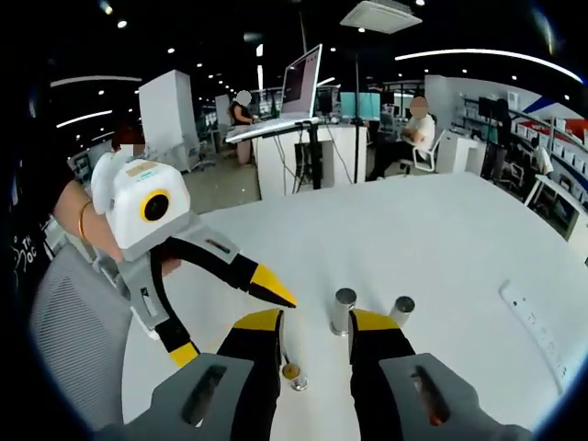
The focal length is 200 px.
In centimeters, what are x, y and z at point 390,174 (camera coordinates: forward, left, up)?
(223.7, -105.9, 63.7)

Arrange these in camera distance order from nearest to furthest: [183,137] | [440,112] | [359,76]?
[359,76], [183,137], [440,112]

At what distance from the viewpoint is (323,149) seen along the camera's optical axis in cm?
208.1

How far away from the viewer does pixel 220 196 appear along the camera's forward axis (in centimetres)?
245.1

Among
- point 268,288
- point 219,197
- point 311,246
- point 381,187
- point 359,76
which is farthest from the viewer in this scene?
point 219,197

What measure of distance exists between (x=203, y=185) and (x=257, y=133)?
9.725 ft

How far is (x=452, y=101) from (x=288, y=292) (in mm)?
5965

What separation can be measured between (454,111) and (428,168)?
358.4cm

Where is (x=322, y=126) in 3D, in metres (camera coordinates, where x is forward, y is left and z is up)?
(1.888, -0.164, 1.048)

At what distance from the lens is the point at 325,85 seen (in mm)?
3645

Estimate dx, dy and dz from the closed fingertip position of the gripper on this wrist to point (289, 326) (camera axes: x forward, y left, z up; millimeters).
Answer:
(76, 23, -55)

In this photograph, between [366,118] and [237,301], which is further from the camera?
[366,118]

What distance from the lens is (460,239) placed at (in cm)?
29.7

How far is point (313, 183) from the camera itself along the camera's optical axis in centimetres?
82.4

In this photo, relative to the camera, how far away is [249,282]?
155 mm

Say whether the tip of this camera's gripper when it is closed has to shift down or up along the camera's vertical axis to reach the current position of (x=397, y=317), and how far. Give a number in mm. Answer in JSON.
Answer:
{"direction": "down", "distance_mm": 22}

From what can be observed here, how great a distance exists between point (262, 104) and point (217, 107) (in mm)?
1138

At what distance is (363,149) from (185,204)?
204.9cm

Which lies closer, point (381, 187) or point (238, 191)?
point (381, 187)

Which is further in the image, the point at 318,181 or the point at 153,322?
the point at 318,181

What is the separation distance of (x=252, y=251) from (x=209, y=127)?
16.115ft

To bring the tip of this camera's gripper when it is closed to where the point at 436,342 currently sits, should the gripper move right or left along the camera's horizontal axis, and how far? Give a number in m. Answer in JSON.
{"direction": "right", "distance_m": 0.146}

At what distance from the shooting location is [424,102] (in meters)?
1.58

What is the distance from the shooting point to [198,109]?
3.61 m

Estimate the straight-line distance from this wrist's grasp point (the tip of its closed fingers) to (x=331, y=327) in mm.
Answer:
93

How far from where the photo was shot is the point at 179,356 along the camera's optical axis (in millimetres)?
88

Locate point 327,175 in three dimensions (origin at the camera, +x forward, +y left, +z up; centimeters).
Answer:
(217.5, -23.9, 56.9)
